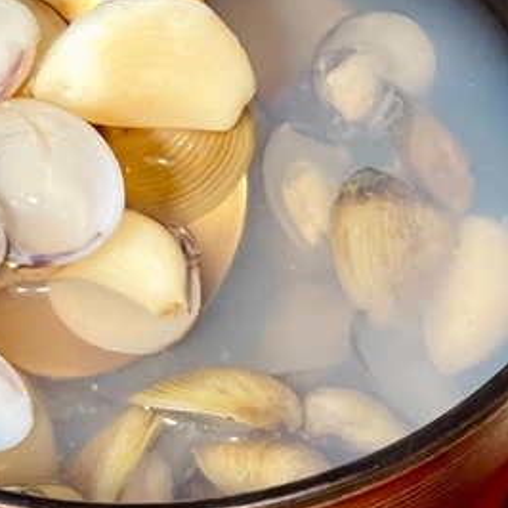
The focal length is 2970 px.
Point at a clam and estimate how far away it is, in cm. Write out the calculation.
Position in the image: (148, 65)
Endpoints: (42, 60), (253, 71)
Apparent size = √((253 − 42)² + (71 − 60)²) = 211 px
Actual size ≈ 2.9 cm
Distance = focal length × actual size / apparent size = 2970 × 2.9 / 211 = 40.8 cm
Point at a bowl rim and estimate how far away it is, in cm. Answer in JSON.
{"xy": [41, 505], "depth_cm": 34.2}
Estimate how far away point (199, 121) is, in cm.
41.3
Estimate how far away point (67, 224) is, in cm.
39.5
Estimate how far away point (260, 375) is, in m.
0.40
